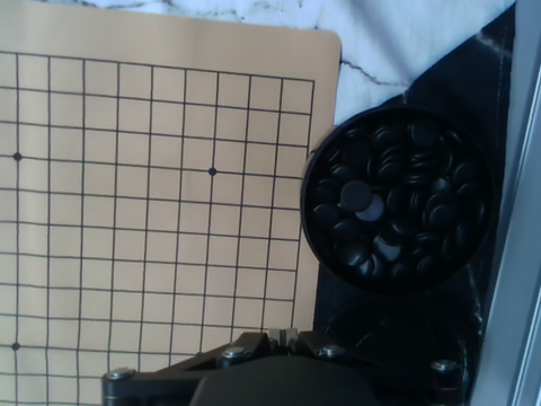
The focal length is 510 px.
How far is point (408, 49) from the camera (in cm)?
35.9
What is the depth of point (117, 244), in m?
0.371
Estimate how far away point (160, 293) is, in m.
0.379
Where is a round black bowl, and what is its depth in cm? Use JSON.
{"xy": [398, 193], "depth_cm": 33.9}
